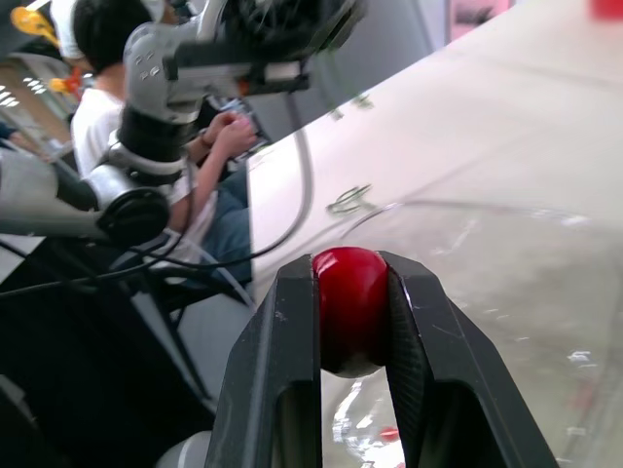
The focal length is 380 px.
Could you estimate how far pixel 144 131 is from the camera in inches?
12.67

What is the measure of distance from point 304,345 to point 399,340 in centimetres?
2.3

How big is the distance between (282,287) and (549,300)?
211 mm

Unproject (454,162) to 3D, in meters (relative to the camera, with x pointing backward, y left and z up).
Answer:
(-0.383, -0.143, 0.075)

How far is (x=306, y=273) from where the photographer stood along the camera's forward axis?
7.9 centimetres

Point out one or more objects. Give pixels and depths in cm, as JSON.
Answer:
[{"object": "cherry", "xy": [348, 313], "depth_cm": 8.0}]

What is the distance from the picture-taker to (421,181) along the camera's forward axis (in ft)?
1.269

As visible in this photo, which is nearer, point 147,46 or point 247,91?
point 247,91

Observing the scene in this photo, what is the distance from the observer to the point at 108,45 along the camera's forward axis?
0.871 m

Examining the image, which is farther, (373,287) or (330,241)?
(330,241)

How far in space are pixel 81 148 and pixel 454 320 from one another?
107.2 centimetres

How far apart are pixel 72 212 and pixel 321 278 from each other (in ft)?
1.039

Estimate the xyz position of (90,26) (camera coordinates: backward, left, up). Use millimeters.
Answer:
(-854, 505, 476)

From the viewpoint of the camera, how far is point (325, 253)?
8.8cm

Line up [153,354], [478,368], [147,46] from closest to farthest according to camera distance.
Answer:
1. [478,368]
2. [147,46]
3. [153,354]

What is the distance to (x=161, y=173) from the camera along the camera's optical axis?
0.348 meters

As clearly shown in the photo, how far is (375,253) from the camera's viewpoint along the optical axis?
0.088m

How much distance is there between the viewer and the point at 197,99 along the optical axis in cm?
31.6
